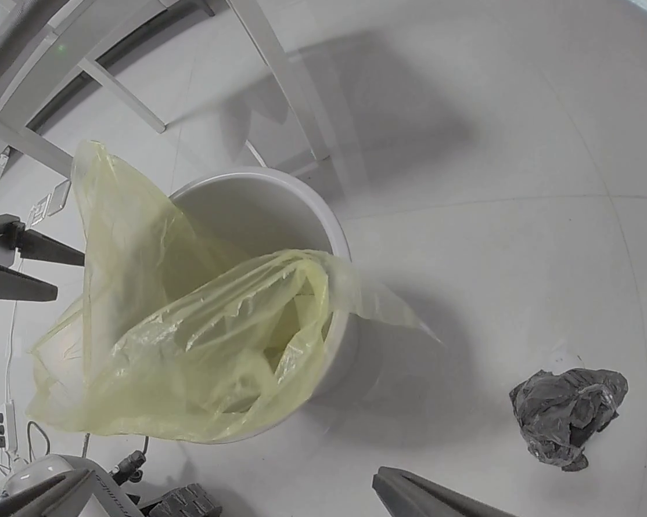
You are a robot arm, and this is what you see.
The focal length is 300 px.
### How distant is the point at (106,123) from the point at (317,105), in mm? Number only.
821

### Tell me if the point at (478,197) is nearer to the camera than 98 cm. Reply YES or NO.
YES

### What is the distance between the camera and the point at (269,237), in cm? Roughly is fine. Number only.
34

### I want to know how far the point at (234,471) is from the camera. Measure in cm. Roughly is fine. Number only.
36

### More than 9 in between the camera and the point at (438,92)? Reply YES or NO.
YES

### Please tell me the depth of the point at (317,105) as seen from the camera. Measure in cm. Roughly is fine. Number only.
60

